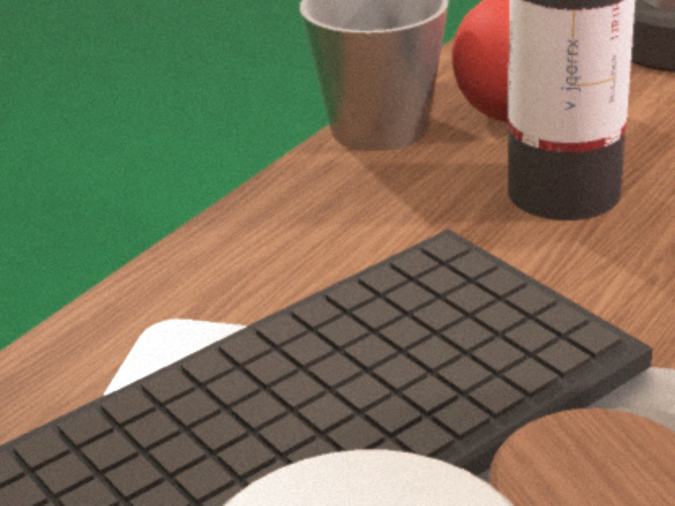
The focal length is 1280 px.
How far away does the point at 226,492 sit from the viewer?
0.47 m

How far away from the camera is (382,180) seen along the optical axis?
69.7 centimetres

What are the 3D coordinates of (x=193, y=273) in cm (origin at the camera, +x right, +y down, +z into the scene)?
(-7.0, 1.0, 63.1)

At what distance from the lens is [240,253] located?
64.3 cm

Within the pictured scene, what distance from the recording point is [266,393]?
527mm

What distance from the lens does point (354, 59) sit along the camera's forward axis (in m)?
0.69

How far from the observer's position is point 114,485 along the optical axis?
48.3 cm

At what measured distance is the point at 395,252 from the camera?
636 millimetres

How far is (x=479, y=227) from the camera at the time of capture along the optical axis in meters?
0.65

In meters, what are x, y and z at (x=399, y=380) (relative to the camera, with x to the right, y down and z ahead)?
(0.026, 0.052, 0.523)

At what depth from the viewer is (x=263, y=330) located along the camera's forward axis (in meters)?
0.56
